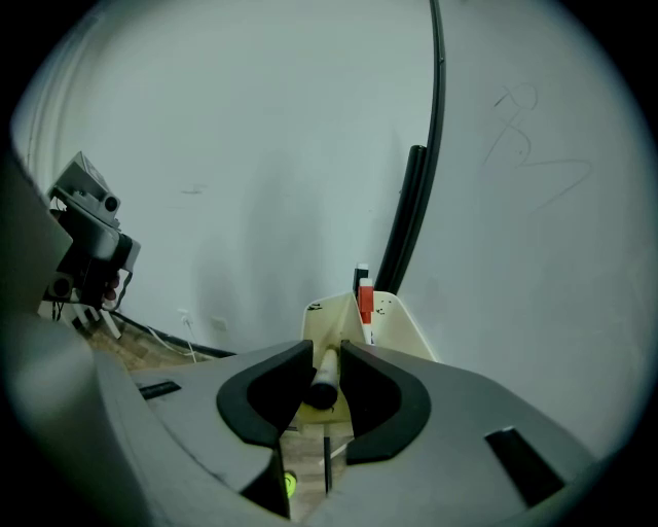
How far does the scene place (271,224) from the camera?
555 millimetres

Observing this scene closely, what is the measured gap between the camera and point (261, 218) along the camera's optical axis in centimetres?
54.3

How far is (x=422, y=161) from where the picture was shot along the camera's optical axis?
0.439ft

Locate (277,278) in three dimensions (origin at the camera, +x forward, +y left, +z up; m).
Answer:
(0.642, 0.224, -0.072)

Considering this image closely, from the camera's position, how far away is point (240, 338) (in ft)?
2.514

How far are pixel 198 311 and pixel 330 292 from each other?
2.397 feet

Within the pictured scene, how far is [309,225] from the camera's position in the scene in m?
0.569

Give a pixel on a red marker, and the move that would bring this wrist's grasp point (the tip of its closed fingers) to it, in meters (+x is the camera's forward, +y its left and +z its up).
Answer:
[365,304], offset (0.035, -0.041, 0.013)

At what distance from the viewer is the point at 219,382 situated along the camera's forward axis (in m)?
0.045

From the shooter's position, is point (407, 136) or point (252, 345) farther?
point (252, 345)

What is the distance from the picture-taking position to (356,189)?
0.531m

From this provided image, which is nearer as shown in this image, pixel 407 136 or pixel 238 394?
pixel 238 394

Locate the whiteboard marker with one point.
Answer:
(323,389)

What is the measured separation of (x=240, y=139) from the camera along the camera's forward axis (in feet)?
1.389

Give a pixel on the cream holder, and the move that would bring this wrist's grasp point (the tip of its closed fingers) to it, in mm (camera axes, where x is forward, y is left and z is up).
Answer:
[406,330], offset (24, -80, -12)

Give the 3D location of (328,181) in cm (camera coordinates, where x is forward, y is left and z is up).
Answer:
(51.4, 0.4, 28.3)

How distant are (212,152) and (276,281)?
1.891 ft

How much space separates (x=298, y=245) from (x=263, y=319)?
43.2cm

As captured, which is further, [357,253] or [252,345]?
[252,345]

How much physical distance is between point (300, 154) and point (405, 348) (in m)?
0.591
